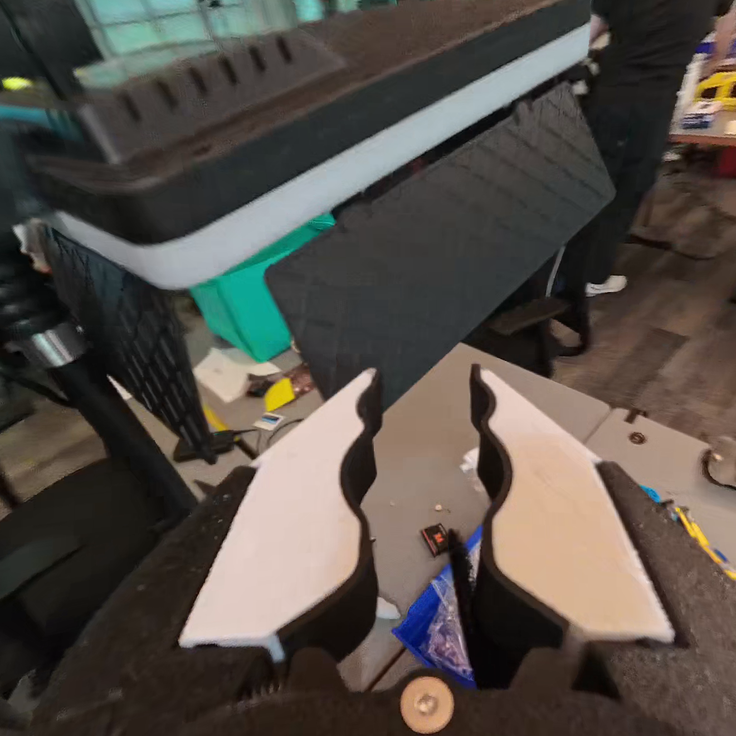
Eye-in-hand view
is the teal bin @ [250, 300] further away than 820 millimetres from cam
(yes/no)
yes

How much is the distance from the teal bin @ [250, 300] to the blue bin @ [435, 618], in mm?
I'd say 896 millimetres.

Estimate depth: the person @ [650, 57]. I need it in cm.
Somewhere near 180.5 centimetres.

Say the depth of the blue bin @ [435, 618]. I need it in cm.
Around 59.9 centimetres.

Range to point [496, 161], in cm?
Maybe 22.6 centimetres.

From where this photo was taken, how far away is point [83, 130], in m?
Point [83, 130] sits about 0.158 metres away.

